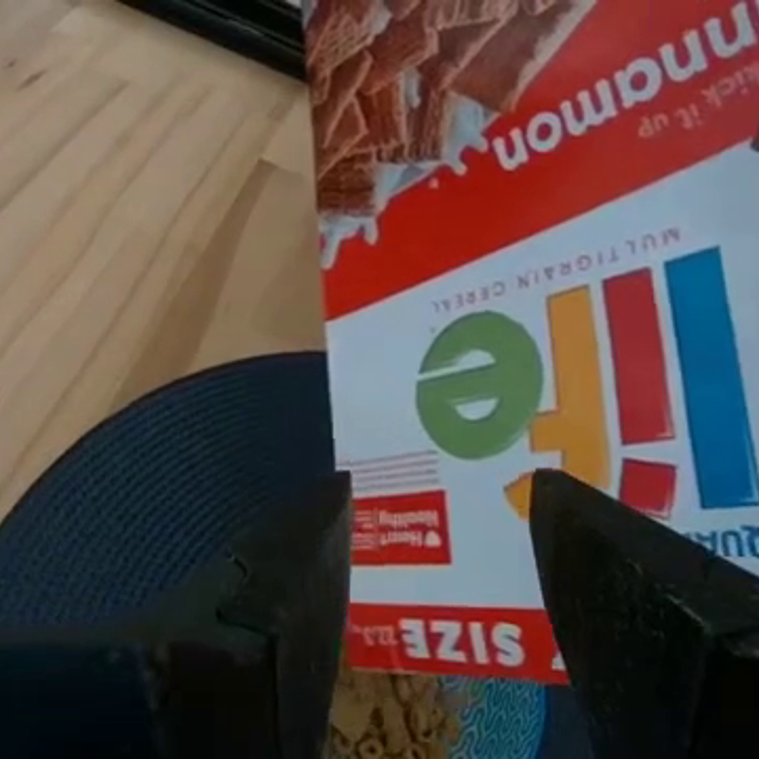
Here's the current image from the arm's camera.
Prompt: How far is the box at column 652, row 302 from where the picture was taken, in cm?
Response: 19.0 centimeters

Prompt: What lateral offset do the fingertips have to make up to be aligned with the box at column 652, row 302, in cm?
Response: right by 6.3 centimeters

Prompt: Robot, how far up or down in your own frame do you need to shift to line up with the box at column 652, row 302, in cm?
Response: up by 1.2 centimeters

